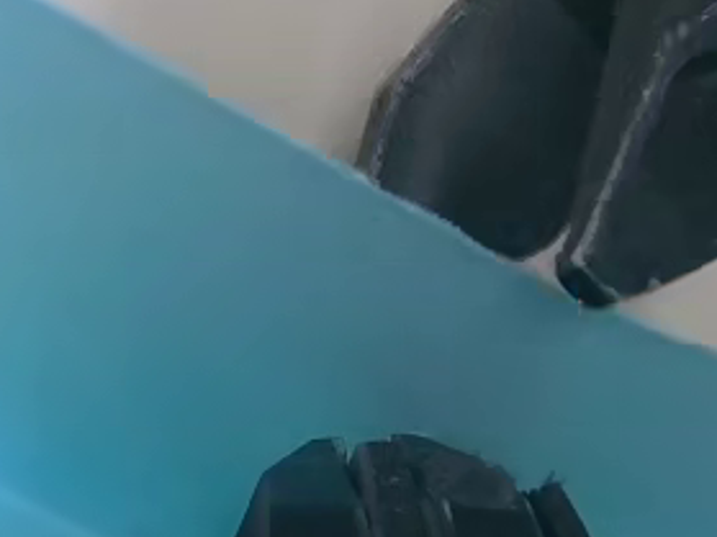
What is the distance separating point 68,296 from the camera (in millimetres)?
101

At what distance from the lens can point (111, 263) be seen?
99mm

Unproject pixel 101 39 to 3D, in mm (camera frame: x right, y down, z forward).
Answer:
(-23, -20, 93)

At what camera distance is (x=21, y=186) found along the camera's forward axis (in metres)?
0.098

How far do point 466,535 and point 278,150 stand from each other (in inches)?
1.58

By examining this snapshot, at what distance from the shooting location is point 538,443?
0.092m

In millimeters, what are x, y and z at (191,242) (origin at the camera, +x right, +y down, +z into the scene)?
(-16, -2, 96)

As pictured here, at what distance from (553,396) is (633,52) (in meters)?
0.030

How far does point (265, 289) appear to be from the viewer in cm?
9.6

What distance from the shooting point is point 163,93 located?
0.093m

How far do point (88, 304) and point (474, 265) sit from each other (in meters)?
0.039

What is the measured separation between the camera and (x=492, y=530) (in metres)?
0.070

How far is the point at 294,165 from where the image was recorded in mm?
93

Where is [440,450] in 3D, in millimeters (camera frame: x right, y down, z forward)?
(6, 14, 79)

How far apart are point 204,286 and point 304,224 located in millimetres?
12

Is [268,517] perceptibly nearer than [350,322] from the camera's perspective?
Yes

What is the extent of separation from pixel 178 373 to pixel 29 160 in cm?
2.5

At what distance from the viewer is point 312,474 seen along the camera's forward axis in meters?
0.075
